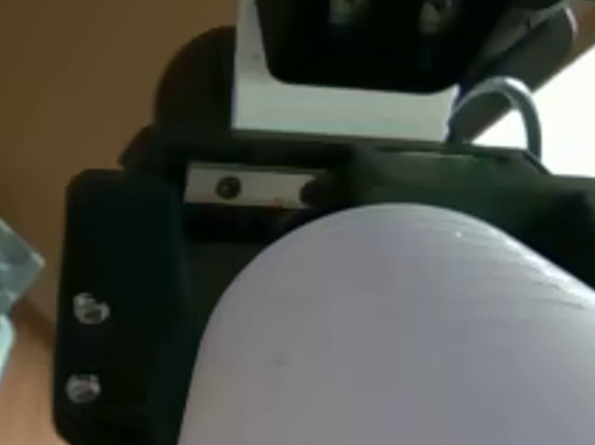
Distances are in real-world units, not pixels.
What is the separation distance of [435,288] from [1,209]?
2.655ft

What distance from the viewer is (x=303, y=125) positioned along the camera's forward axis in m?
0.232

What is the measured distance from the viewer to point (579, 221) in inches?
8.34

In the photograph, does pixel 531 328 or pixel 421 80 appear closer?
pixel 531 328

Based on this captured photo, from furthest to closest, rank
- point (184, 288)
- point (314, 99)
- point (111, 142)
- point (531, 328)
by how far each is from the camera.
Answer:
point (111, 142)
point (314, 99)
point (184, 288)
point (531, 328)

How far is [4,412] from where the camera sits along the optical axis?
0.773 metres

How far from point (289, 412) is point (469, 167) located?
139 millimetres

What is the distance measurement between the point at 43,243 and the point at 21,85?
6.14 inches

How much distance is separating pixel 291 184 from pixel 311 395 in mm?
131

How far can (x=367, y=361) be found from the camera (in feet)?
0.287

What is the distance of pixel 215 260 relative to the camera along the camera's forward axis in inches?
8.51

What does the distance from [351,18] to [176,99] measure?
0.106 metres

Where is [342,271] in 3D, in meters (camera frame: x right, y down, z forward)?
(0.005, 0.006, 0.115)

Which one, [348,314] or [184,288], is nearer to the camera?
[348,314]

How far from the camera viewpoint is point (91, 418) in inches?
7.05

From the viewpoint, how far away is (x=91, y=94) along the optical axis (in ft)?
2.702

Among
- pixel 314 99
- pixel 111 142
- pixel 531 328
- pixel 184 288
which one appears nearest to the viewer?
pixel 531 328

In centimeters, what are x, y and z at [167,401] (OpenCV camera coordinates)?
(-2.4, 3.3, 16.8)

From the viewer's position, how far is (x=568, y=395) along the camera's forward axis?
0.075m

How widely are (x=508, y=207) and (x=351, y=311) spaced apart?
119 mm

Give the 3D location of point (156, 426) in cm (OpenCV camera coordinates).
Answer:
(-2.7, 3.9, 17.0)

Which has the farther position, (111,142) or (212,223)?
(111,142)

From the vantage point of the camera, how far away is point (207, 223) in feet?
0.706
